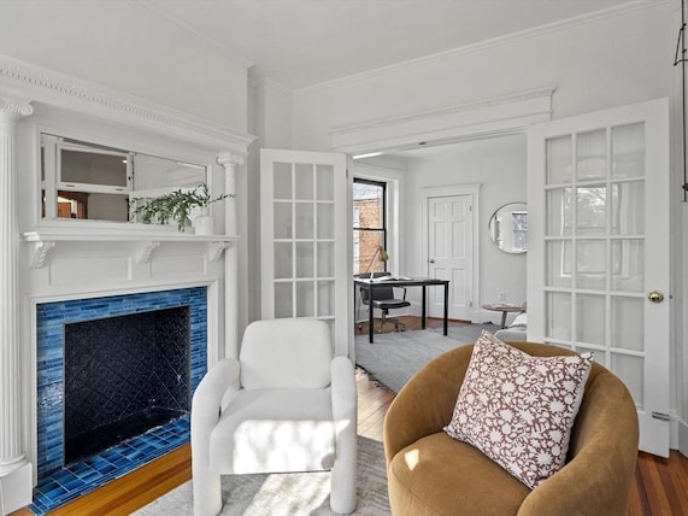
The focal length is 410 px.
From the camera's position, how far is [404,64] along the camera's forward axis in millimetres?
3259

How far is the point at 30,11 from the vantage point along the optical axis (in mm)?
2016

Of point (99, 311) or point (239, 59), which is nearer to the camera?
point (99, 311)

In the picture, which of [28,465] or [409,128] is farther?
[409,128]

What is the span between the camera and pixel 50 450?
6.96 feet

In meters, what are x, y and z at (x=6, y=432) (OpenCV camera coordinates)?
(-1.53, 0.79, 1.87)

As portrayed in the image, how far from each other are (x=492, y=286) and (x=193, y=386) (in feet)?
15.5

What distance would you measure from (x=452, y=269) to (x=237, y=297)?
4.31 m

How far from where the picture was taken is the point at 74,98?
205 cm

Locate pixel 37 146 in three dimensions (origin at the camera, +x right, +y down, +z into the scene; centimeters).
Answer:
(-150, -55, 202)

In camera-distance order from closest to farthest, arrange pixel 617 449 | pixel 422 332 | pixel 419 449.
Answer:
pixel 617 449 < pixel 419 449 < pixel 422 332

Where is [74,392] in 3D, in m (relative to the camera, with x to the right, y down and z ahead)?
(-1.60, 0.80, 2.44)

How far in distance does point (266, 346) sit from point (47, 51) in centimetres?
188

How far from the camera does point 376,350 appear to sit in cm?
469

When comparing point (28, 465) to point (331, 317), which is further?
point (331, 317)

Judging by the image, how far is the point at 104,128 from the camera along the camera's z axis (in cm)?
228

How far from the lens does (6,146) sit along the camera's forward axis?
73.0 inches

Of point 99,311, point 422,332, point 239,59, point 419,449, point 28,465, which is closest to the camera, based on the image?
point 419,449

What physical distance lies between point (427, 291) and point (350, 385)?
5012 millimetres

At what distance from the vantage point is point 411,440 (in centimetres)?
161

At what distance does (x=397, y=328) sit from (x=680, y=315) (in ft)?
11.9

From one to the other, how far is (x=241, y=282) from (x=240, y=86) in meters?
1.54

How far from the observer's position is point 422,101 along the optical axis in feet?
10.5
